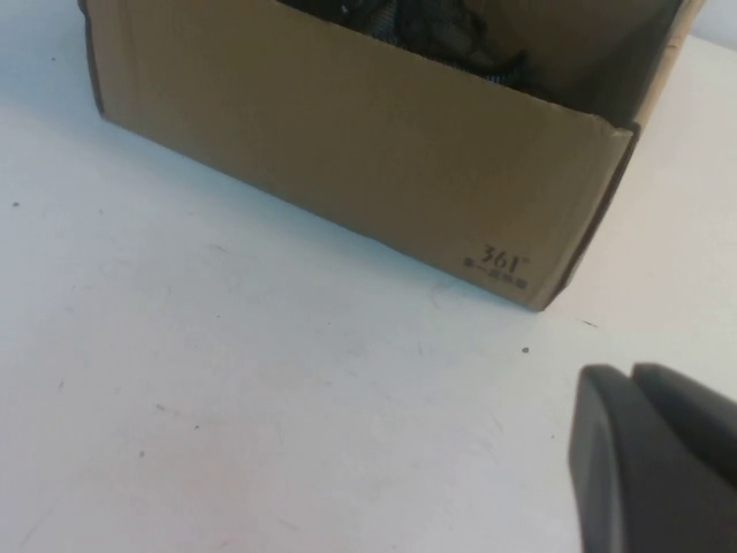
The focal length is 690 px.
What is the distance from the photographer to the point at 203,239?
0.397 metres

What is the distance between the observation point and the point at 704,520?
0.232 feet

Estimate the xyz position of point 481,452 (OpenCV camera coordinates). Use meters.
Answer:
(0.057, 0.078, 0.324)

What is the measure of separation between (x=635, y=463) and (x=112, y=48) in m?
0.414

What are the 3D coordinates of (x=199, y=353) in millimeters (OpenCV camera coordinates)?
(-78, 34, 342)

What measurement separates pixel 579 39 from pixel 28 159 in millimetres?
373

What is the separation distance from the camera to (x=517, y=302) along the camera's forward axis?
39.3 centimetres

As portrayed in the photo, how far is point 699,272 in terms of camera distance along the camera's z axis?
1.424 ft

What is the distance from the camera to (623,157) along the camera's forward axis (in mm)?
311

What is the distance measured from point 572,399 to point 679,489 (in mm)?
287

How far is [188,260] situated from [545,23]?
305 mm

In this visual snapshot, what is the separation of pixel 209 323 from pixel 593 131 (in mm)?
206

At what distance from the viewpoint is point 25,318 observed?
0.342 m

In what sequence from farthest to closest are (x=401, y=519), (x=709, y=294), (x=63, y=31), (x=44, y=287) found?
(x=63, y=31) > (x=709, y=294) > (x=44, y=287) > (x=401, y=519)

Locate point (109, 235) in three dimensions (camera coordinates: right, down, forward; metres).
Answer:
(-0.139, -0.027, 0.389)

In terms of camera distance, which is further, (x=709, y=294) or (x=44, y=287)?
(x=709, y=294)

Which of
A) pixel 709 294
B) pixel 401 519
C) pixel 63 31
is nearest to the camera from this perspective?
pixel 401 519

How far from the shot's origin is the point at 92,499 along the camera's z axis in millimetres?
285

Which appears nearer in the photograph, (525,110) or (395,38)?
(525,110)

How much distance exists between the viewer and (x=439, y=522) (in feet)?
0.977

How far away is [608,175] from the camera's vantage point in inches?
12.51

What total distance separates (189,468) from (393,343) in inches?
4.74
